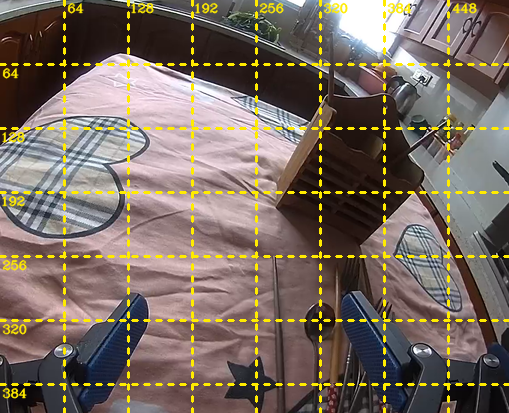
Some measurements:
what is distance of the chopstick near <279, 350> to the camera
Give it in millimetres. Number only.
203
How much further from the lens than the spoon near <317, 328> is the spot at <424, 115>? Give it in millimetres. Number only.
1105
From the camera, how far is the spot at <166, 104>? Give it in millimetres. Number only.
404
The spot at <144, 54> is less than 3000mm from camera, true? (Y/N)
Y
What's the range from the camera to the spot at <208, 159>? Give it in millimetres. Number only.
346
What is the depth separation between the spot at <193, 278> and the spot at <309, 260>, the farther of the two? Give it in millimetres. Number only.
83
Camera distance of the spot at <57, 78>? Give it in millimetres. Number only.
1034
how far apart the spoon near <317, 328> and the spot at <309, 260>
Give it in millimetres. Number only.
84
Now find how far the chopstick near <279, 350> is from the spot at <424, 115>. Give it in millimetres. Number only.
1642
